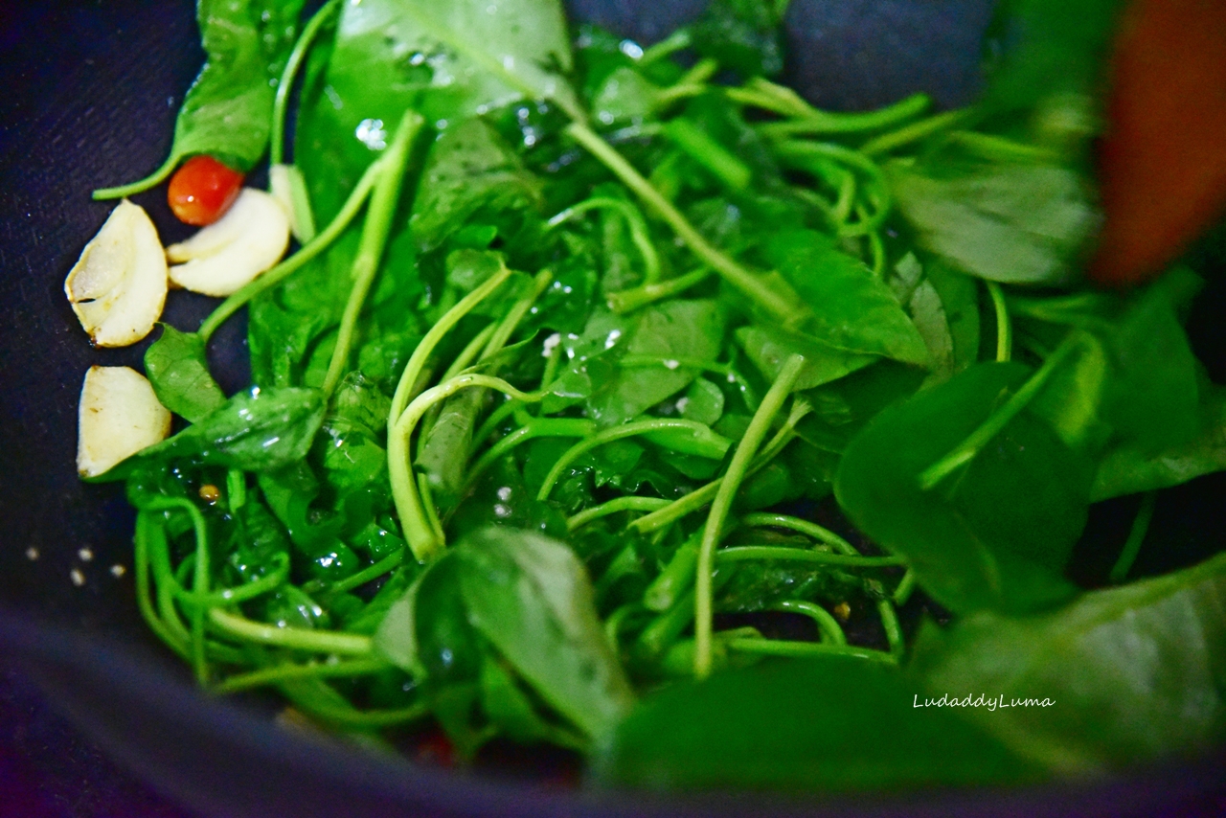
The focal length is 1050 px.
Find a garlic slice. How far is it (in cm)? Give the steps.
Position in the image: (119, 279)
Edges: (107, 346), (132, 204)
Apparent span = sqrt((132 - 107)^2 + (346 - 204)^2) = 144 px
Actual span: about 2.6 cm
Depth = focal length * actual span / apparent span = 1050 * 2.6 / 144 = 19.0 cm
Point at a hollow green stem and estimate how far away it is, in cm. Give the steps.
Position in the image: (726, 507)
Edges: (694, 673), (789, 357)
Apparent span = sqrt((789 - 694)^2 + (673 - 357)^2) = 330 px
Actual span: about 5.5 cm
Depth = focal length * actual span / apparent span = 1050 * 5.5 / 330 = 17.5 cm
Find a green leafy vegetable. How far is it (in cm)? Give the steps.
Position in the image: (977, 504)
Edges: (874, 419), (1073, 590)
Apparent span = sqrt((1073 - 874)^2 + (590 - 419)^2) = 262 px
Actual span: about 4.2 cm
Depth = focal length * actual span / apparent span = 1050 * 4.2 / 262 = 16.8 cm
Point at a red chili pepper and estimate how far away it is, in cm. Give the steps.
Position in the image: (202, 191)
Edges: (170, 209), (237, 170)
Apparent span = sqrt((237 - 170)^2 + (209 - 170)^2) = 78 px
Actual span: about 1.5 cm
Depth = focal length * actual span / apparent span = 1050 * 1.5 / 78 = 20.2 cm
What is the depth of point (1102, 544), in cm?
19.5
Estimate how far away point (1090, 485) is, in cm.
18.1
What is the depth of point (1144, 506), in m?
0.189
